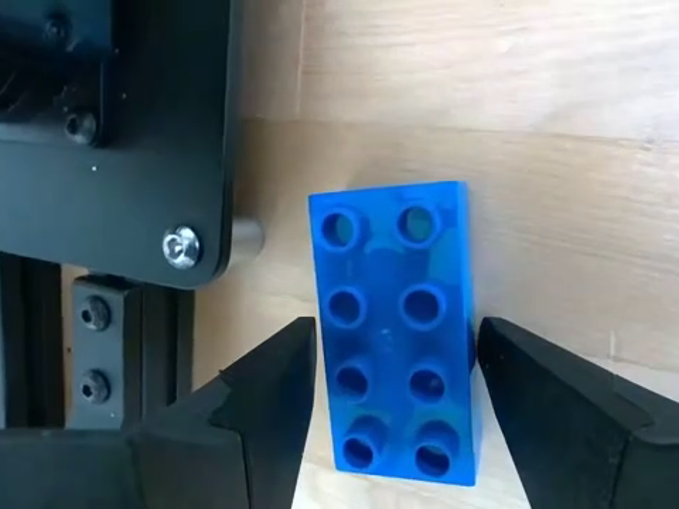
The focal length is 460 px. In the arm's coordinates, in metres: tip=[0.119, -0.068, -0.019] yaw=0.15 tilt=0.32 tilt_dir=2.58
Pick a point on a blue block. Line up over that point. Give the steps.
Blue block: pixel (389, 231)
Where the gripper would land: (393, 338)
Gap right in the picture ≈ 0.002 m
Gap up in the picture ≈ 0.027 m
Picture right, in the arm's axes = (cos(yaw), sin(yaw)) = (cos(0.15), sin(0.15)) = (0.989, 0.149)
Picture up, in the arm's axes = (-sin(yaw), cos(yaw)) = (-0.149, 0.989)
Move = gap right × picture right + gap up × picture up = 0.002 × (0.989, 0.149) + 0.027 × (-0.149, 0.989) = (-0.002, 0.027) m
Goal = tip + move = (0.119, -0.068) + (-0.002, 0.027) = (0.117, -0.041) m
Distance to move = √((-0.002)² + 0.027²) = 0.027 m
Lined up before the move (within 0.02 m)? 0.027 ≥ 0.02, so no
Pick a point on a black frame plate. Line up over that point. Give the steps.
Black frame plate: pixel (55, 202)
Where the gripper would land: (393, 338)
Gap right in the picture ≈ -0.074 m
Gap up in the picture ≈ 0.033 m
Picture right, in the arm's axes = (cos(yaw), sin(yaw)) = (cos(0.15), sin(0.15)) = (0.989, 0.149)
Picture up, in the arm's axes = (-sin(yaw), cos(yaw)) = (-0.149, 0.989)
Move = gap right × picture right + gap up × picture up = -0.074 × (0.989, 0.149) + 0.033 × (-0.149, 0.989) = (-0.078, 0.022) m
Goal = tip + move = (0.119, -0.068) + (-0.078, 0.022) = (0.041, -0.046) m
Distance to move = √((-0.078)² + 0.022²) = 0.081 m
Lined up before the move (within 0.02 m)? 0.081 ≥ 0.02, so no
